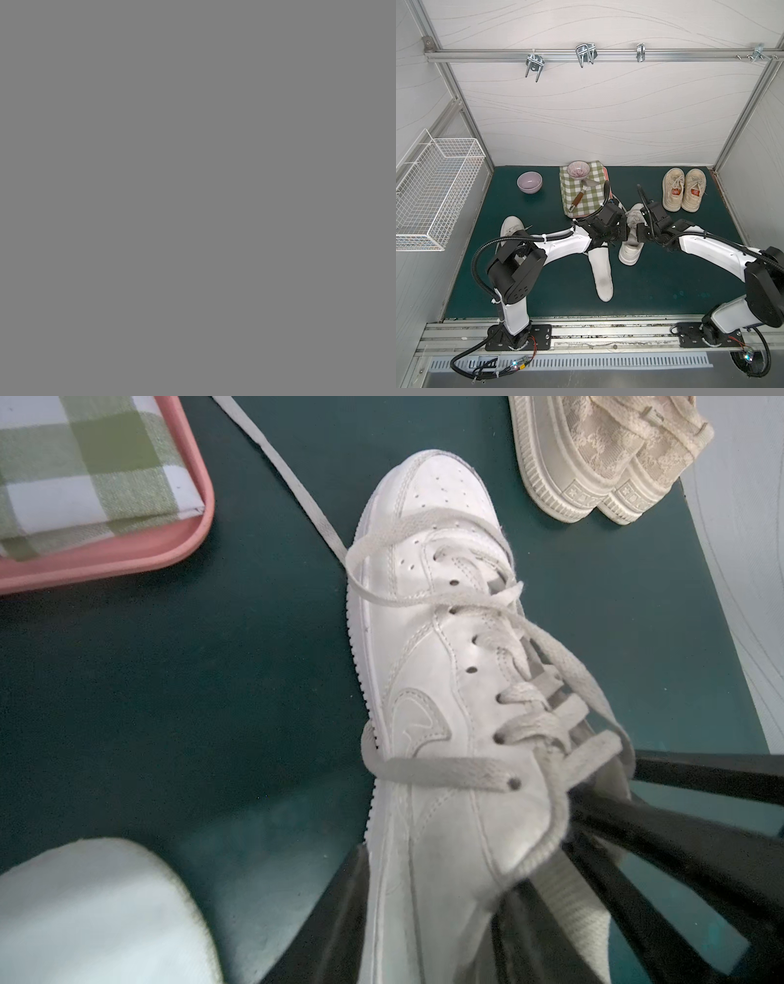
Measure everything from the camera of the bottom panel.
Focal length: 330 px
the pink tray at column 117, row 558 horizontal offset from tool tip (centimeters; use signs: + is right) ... -12
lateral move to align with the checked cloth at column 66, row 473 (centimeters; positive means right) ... -14
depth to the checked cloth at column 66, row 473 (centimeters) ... 12
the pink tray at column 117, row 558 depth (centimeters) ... 13
